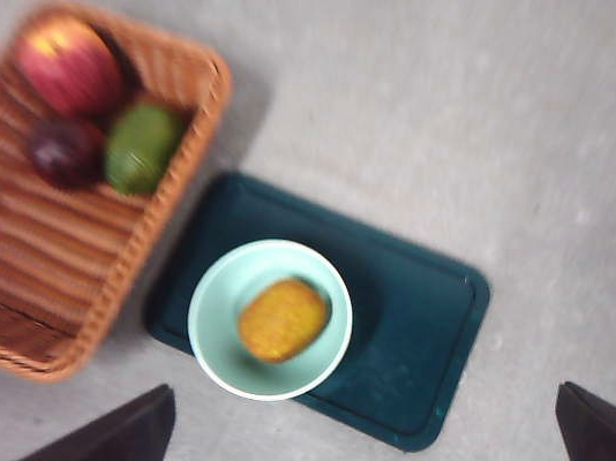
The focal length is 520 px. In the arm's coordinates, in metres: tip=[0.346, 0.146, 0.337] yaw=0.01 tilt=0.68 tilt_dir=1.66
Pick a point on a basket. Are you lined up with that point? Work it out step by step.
Basket: pixel (57, 278)
Going straight down, the gripper lands at: (388, 428)
Offset right in the image ≈ -0.280 m
Offset up in the image ≈ 0.120 m
Image right, in the arm's axes = (cos(yaw), sin(yaw)) = (cos(0.01), sin(0.01)) = (1.000, 0.010)
Image up, in the arm's axes = (-sin(yaw), cos(yaw)) = (-0.010, 1.000)
Move = offset right * image right + offset up * image up = -0.280 * (1.000, 0.010) + 0.120 * (-0.010, 1.000) = (-0.281, 0.117) m
Target = tip + move = (0.346, 0.146) + (-0.281, 0.117) = (0.065, 0.263) m
Distance to move = sqrt((-0.281)^2 + 0.117^2) = 0.304 m
Lined up (within 0.02 m)? 0.304 >= 0.02, so no
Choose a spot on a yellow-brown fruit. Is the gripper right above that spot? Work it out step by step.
Yellow-brown fruit: pixel (284, 319)
Going straight down, the gripper lands at: (388, 428)
Offset right in the image ≈ -0.079 m
Offset up in the image ≈ 0.078 m
Image right, in the arm's axes = (cos(yaw), sin(yaw)) = (cos(0.01), sin(0.01)) = (1.000, 0.010)
Image up, in the arm's axes = (-sin(yaw), cos(yaw)) = (-0.010, 1.000)
Move = offset right * image right + offset up * image up = -0.079 * (1.000, 0.010) + 0.078 * (-0.010, 1.000) = (-0.080, 0.077) m
Target = tip + move = (0.346, 0.146) + (-0.080, 0.077) = (0.266, 0.223) m
Distance to move = sqrt((-0.080)^2 + 0.077^2) = 0.111 m
Lined up (within 0.02 m)? 0.111 >= 0.02, so no
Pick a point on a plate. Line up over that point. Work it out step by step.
Plate: pixel (420, 334)
Going straight down, the gripper lands at: (388, 428)
Offset right in the image ≈ 0.028 m
Offset up in the image ≈ 0.076 m
Image right, in the arm's axes = (cos(yaw), sin(yaw)) = (cos(0.01), sin(0.01)) = (1.000, 0.010)
Image up, in the arm's axes = (-sin(yaw), cos(yaw)) = (-0.010, 1.000)
Move = offset right * image right + offset up * image up = 0.028 * (1.000, 0.010) + 0.076 * (-0.010, 1.000) = (0.027, 0.076) m
Target = tip + move = (0.346, 0.146) + (0.027, 0.076) = (0.373, 0.222) m
Distance to move = sqrt(0.027^2 + 0.076^2) = 0.081 m
Lined up to begin with (within 0.02 m)? 0.081 >= 0.02, so no
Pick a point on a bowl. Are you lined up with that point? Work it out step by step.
Bowl: pixel (216, 347)
Going straight down, the gripper lands at: (388, 428)
Offset right in the image ≈ -0.130 m
Offset up in the image ≈ 0.057 m
Image right, in the arm's axes = (cos(yaw), sin(yaw)) = (cos(0.01), sin(0.01)) = (1.000, 0.010)
Image up, in the arm's axes = (-sin(yaw), cos(yaw)) = (-0.010, 1.000)
Move = offset right * image right + offset up * image up = -0.130 * (1.000, 0.010) + 0.057 * (-0.010, 1.000) = (-0.131, 0.056) m
Target = tip + move = (0.346, 0.146) + (-0.131, 0.056) = (0.215, 0.202) m
Distance to move = sqrt((-0.131)^2 + 0.056^2) = 0.142 m
Lined up (within 0.02 m)? 0.142 >= 0.02, so no
